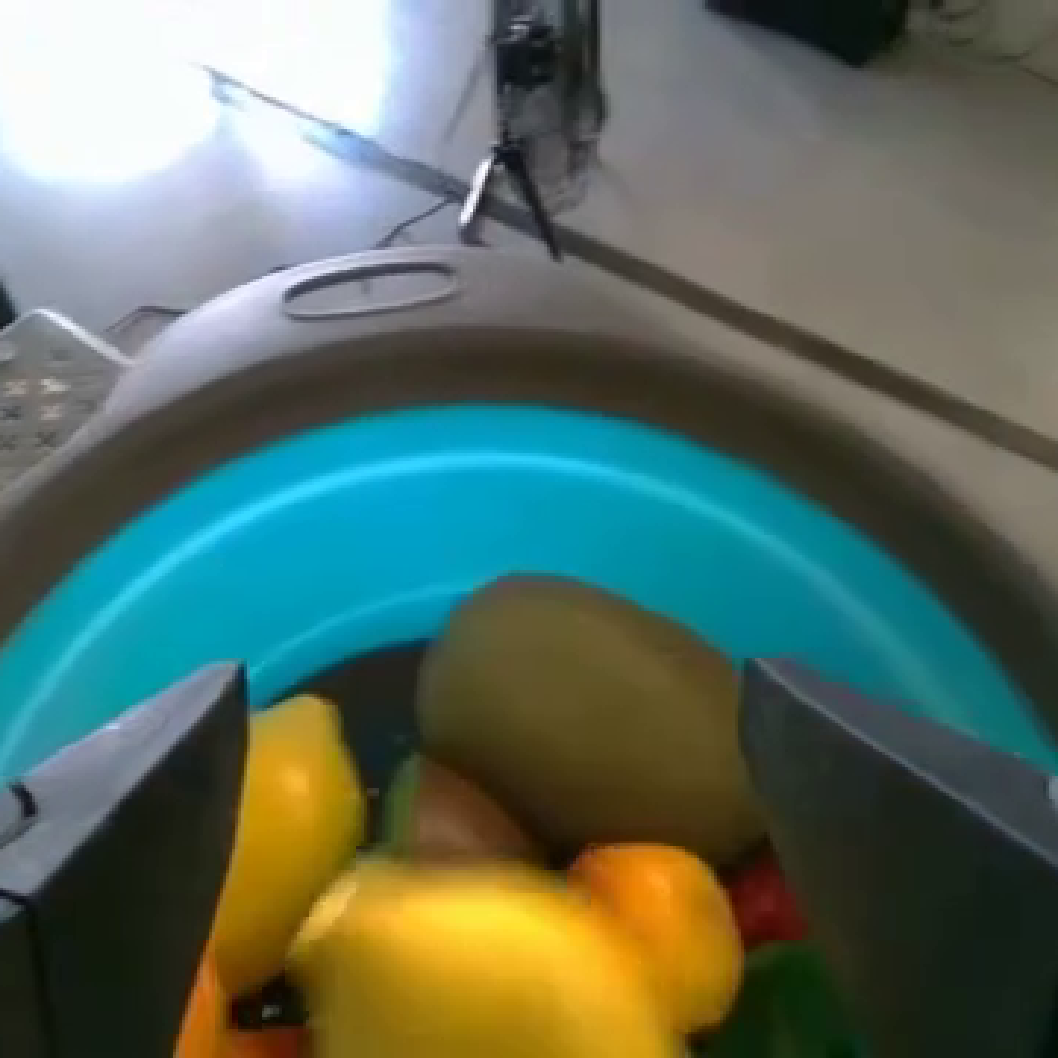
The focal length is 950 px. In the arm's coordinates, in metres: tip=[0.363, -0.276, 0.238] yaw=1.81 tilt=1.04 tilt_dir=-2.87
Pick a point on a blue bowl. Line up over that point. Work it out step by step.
Blue bowl: at (342, 559)
Going straight down, the gripper lands at: (503, 877)
Error right in the picture: about -0.030 m
Error up in the picture: about 0.062 m
Picture right, in the arm's axes = (cos(yaw), sin(yaw)) = (cos(1.81), sin(1.81)) = (-0.237, 0.972)
Picture up, in the arm's axes = (-sin(yaw), cos(yaw)) = (-0.972, -0.237)
Move = error right * picture right + error up * picture up = -0.030 * (-0.237, 0.972) + 0.062 * (-0.972, -0.237) = (-0.053, -0.044) m
Goal = tip + move = (0.363, -0.276) + (-0.053, -0.044) = (0.310, -0.320) m
Distance to move = sqrt((-0.053)^2 + (-0.044)^2) = 0.069 m
Lined up before moving (within 0.02 m)? 0.069 >= 0.02, so no
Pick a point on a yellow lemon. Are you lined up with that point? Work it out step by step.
Yellow lemon: at (462, 941)
Going straight down, the gripper lands at: (503, 877)
Error right in the picture: about -0.007 m
Error up in the picture: about -0.021 m
Picture right, in the arm's axes = (cos(yaw), sin(yaw)) = (cos(1.81), sin(1.81)) = (-0.237, 0.972)
Picture up, in the arm's axes = (-sin(yaw), cos(yaw)) = (-0.972, -0.237)
Move = error right * picture right + error up * picture up = -0.007 * (-0.237, 0.972) + (-0.021) * (-0.972, -0.237) = (0.022, -0.002) m
Goal = tip + move = (0.363, -0.276) + (0.022, -0.002) = (0.385, -0.278) m
Distance to move = sqrt(0.022^2 + (-0.002)^2) = 0.022 m
Lined up (within 0.02 m)? 0.022 >= 0.02, so no
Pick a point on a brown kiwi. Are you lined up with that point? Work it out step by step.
Brown kiwi: at (595, 706)
Going straight down, the gripper lands at: (503, 877)
Error right in the picture: about 0.017 m
Error up in the picture: about 0.026 m
Picture right, in the arm's axes = (cos(yaw), sin(yaw)) = (cos(1.81), sin(1.81)) = (-0.237, 0.972)
Picture up, in the arm's axes = (-sin(yaw), cos(yaw)) = (-0.972, -0.237)
Move = error right * picture right + error up * picture up = 0.017 * (-0.237, 0.972) + 0.026 * (-0.972, -0.237) = (-0.029, 0.010) m
Goal = tip + move = (0.363, -0.276) + (-0.029, 0.010) = (0.334, -0.266) m
Distance to move = sqrt((-0.029)^2 + 0.010^2) = 0.031 m
Lined up (within 0.02 m)? 0.031 >= 0.02, so no
